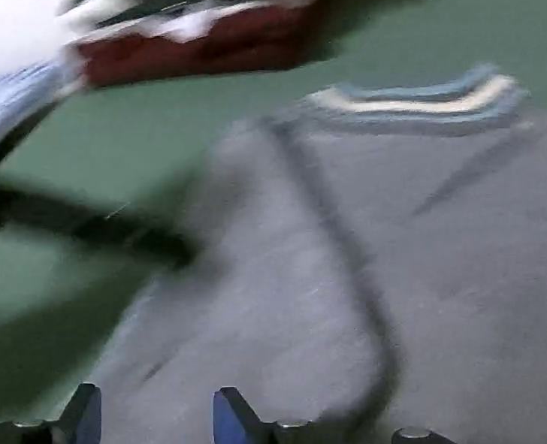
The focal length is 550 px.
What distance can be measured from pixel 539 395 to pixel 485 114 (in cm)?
18.9

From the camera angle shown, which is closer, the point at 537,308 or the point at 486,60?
the point at 537,308

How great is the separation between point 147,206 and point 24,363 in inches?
5.21

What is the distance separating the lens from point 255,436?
95 millimetres

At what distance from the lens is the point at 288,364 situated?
0.216 meters

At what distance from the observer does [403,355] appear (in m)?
0.210

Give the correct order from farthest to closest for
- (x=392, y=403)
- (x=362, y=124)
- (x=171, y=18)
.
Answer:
(x=171, y=18)
(x=362, y=124)
(x=392, y=403)

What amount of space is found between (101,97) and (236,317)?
14.53 inches

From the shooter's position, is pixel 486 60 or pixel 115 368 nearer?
pixel 115 368

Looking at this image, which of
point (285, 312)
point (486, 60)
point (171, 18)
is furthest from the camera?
point (171, 18)

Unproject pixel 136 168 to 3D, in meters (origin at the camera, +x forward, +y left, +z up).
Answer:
(0.405, 0.100, 0.040)

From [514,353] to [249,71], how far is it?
0.350 meters

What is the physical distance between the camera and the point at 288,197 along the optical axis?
11.67 inches

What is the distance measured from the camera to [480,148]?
0.302 metres

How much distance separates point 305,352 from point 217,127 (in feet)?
0.795

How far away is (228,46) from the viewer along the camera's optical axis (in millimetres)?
459

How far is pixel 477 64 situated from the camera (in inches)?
15.55

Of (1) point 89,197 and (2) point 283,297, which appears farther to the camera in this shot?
(1) point 89,197

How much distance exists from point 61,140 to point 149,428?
1.145 feet

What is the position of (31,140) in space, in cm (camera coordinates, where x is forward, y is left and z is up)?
(50.7, 23.3, 8.2)

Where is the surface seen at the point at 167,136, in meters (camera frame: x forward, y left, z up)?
(0.429, 0.081, 0.067)

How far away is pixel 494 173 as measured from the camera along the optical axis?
0.917 ft

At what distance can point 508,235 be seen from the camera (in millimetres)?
240
